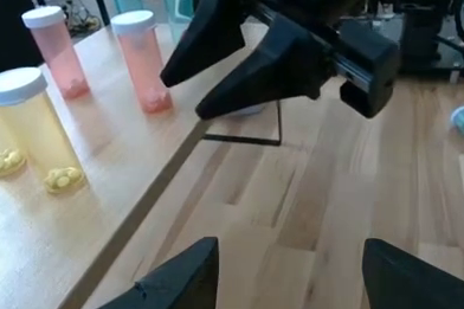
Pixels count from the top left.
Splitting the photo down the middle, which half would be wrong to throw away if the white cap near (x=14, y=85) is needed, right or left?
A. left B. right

A

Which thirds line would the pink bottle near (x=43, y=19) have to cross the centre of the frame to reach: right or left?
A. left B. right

B

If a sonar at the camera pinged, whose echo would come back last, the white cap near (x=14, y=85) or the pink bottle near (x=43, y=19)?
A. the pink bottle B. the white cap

A

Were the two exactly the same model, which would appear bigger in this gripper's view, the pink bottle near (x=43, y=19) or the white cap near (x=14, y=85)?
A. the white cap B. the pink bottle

A

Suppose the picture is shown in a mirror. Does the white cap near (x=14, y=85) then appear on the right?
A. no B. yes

B

